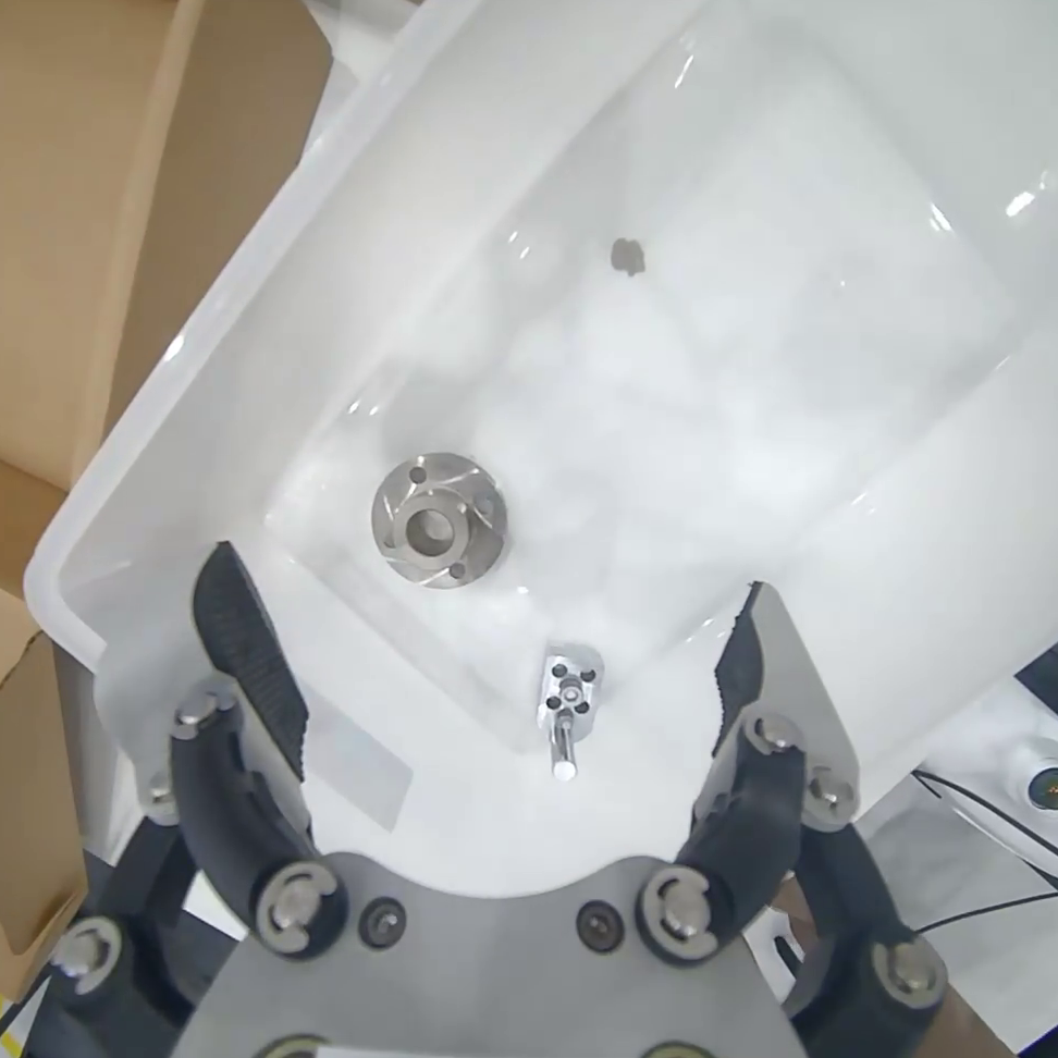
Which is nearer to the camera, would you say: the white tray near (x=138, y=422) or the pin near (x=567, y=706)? The white tray.
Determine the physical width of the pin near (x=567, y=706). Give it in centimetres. Approx. 2.6 cm.
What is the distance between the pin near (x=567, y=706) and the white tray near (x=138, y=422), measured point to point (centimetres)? Approx. 19.3 cm.
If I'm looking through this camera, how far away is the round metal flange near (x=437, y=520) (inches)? Approx. 8.1 in.
